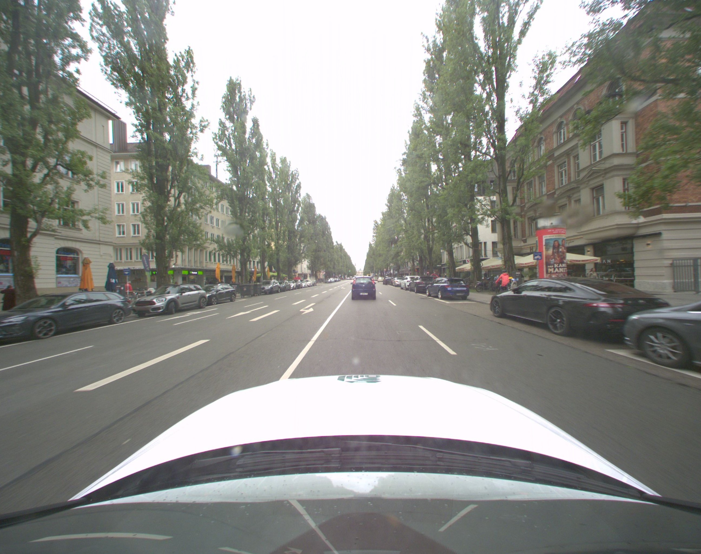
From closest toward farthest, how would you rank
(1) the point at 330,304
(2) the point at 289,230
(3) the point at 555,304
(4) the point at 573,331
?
1. (4) the point at 573,331
2. (3) the point at 555,304
3. (1) the point at 330,304
4. (2) the point at 289,230

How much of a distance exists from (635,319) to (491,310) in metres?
5.10

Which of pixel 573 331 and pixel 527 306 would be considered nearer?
pixel 573 331

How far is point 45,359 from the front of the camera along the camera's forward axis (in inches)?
227

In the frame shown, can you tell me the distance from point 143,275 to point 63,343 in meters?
31.9

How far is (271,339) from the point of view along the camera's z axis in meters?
6.45

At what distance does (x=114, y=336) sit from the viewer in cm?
805

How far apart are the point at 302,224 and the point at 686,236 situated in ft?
176

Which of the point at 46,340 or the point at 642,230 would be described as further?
the point at 642,230

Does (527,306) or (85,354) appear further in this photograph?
(527,306)

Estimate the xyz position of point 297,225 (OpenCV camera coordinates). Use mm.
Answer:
(-12657, -10697, 57272)

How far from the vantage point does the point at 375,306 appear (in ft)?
44.6

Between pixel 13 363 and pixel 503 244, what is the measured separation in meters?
22.0

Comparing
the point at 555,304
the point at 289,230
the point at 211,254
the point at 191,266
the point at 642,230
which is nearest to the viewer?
the point at 555,304

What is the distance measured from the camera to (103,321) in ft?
34.6

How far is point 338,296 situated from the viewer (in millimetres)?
21351

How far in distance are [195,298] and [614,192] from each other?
1930 cm

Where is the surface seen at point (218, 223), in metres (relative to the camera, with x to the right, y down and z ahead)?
(-22.86, -8.49, 43.74)

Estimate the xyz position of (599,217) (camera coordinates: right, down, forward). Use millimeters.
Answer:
(16429, -3888, 17682)

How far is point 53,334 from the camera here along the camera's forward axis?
338 inches

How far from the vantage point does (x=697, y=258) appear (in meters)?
13.8

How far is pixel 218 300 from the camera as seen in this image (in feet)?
61.8

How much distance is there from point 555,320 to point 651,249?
15578 mm
